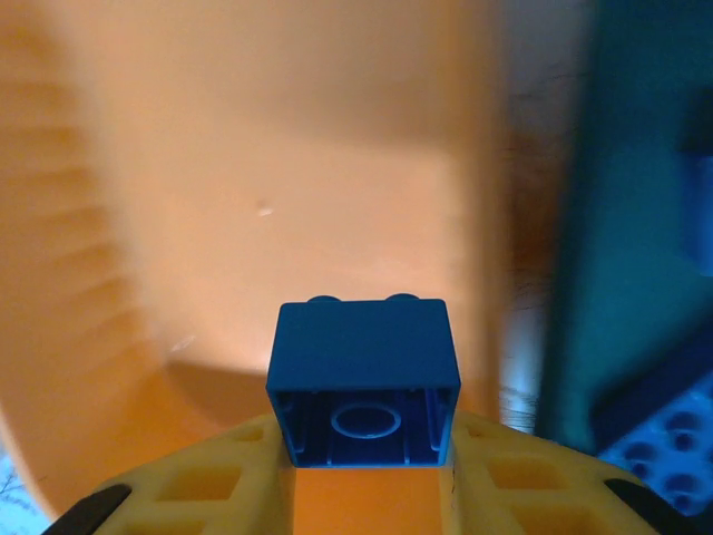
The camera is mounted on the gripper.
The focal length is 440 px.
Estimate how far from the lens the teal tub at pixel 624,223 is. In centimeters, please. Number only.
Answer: 12.4
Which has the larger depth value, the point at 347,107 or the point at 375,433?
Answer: point at 347,107
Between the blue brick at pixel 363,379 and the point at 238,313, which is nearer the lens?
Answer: blue brick at pixel 363,379
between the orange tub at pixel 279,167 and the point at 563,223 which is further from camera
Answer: orange tub at pixel 279,167
